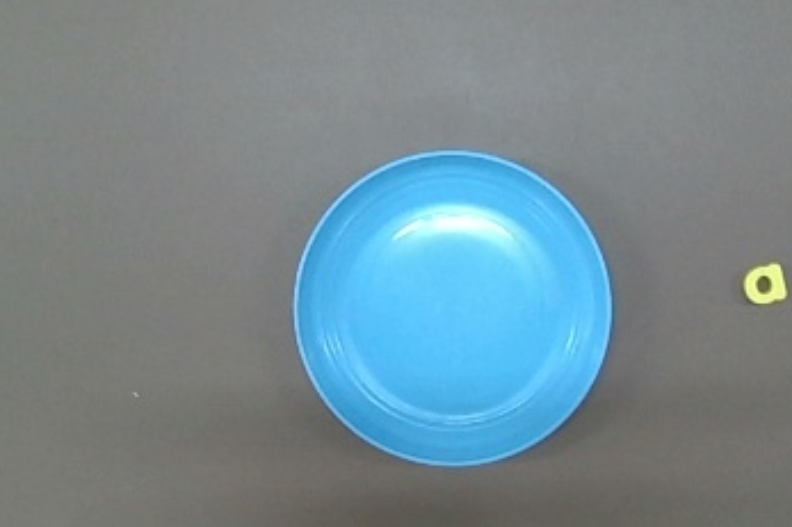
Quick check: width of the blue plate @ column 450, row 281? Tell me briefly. Roughly 197mm.
